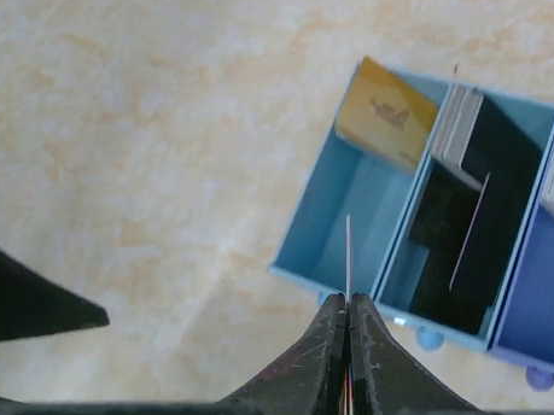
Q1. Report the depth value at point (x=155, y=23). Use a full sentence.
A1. Point (x=155, y=23) sits 551 mm from the camera.

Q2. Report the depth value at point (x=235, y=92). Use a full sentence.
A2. Point (x=235, y=92) sits 495 mm from the camera.

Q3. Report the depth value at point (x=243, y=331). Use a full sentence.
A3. Point (x=243, y=331) sits 426 mm from the camera.

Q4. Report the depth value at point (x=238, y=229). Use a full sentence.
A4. Point (x=238, y=229) sits 453 mm from the camera.

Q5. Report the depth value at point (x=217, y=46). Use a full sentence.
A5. Point (x=217, y=46) sits 517 mm from the camera.

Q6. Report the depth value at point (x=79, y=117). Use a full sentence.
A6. Point (x=79, y=117) sits 547 mm from the camera.

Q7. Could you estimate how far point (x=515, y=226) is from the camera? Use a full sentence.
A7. Point (x=515, y=226) is at a depth of 351 mm.

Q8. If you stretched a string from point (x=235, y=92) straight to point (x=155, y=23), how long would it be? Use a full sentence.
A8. The distance from point (x=235, y=92) to point (x=155, y=23) is 126 mm.

